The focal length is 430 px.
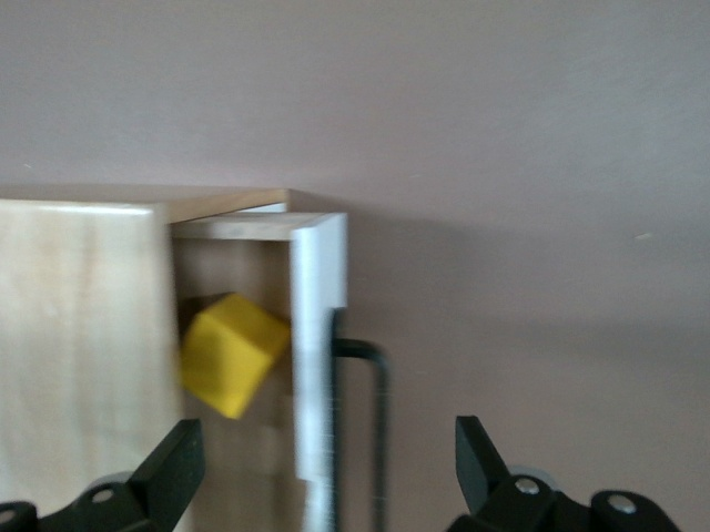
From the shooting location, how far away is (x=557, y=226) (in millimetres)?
368

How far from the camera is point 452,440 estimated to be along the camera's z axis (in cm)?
42.5

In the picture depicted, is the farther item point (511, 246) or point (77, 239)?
point (511, 246)

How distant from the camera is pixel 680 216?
350 mm

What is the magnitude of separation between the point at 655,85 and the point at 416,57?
189 mm

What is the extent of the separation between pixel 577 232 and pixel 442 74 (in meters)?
0.177

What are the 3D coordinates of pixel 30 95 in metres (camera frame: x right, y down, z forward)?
(-0.323, -0.170, 0.421)

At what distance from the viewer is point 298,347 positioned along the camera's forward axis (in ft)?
0.748

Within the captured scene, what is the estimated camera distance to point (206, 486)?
306mm

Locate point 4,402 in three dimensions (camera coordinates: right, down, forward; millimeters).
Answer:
(-208, 80, 251)

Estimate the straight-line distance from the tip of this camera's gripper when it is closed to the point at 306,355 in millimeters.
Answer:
67

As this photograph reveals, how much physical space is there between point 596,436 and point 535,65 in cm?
33.7

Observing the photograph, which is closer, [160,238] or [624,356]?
[160,238]

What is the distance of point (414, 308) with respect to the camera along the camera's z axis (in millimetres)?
404

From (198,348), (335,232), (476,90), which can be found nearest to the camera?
(198,348)

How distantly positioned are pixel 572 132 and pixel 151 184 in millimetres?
388

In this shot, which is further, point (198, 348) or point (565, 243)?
point (565, 243)

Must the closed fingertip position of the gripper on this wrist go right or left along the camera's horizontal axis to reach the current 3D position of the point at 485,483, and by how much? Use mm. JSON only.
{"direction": "right", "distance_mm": 45}

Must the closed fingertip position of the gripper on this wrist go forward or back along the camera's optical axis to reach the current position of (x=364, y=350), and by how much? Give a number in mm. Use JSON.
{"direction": "forward", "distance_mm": 91}

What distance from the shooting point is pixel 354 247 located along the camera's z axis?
1.318ft

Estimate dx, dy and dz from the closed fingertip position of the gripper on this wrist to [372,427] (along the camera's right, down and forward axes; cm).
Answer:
(2.5, 10.3, 27.3)

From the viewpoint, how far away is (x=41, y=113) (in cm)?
42.2

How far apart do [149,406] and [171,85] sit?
30.1 cm

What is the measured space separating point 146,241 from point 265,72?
0.771 feet

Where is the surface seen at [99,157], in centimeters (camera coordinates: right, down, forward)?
(-25.7, -10.9, 42.3)

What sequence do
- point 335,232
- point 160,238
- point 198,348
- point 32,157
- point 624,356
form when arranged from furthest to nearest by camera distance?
point 32,157 → point 624,356 → point 335,232 → point 198,348 → point 160,238

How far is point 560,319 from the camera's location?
384mm
